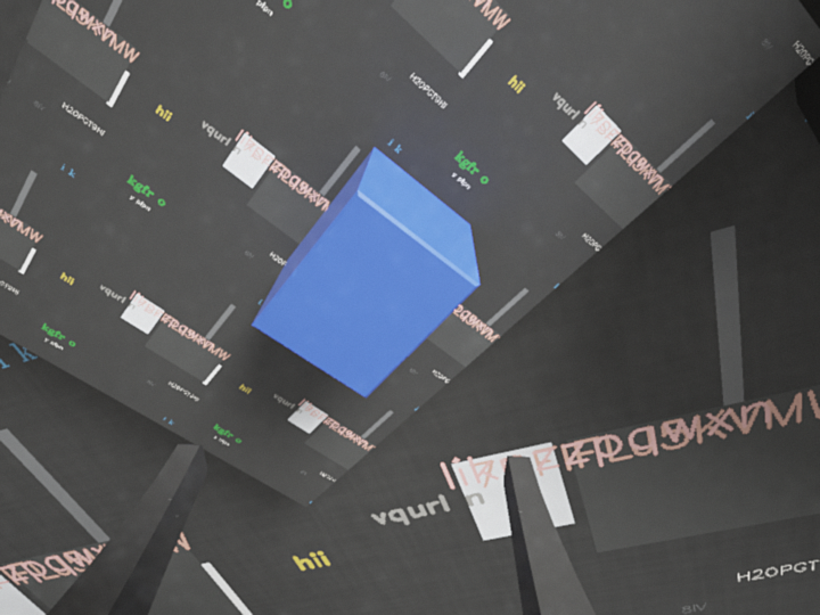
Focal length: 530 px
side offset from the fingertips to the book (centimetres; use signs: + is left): 2.2
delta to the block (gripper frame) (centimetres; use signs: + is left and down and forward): (-0.3, -3.3, 1.6)
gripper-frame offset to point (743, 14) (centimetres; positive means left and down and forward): (-7.6, -7.6, 4.7)
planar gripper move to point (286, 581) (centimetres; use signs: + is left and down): (4.8, 15.6)
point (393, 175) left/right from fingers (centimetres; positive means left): -0.7
